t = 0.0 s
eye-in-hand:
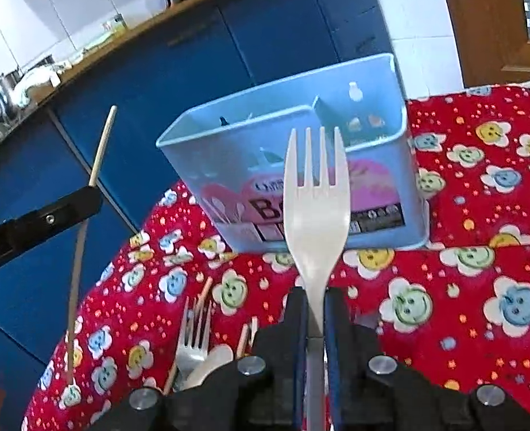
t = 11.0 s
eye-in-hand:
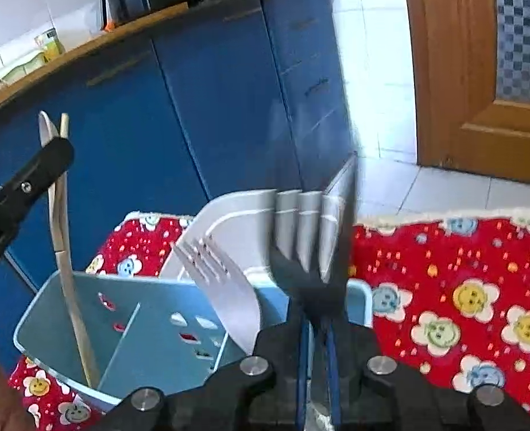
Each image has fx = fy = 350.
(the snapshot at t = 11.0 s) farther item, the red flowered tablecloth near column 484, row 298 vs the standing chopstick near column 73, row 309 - the red flowered tablecloth
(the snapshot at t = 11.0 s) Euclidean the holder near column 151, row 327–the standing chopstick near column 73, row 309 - 2.1 in
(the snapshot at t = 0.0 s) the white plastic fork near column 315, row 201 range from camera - 5.4 in
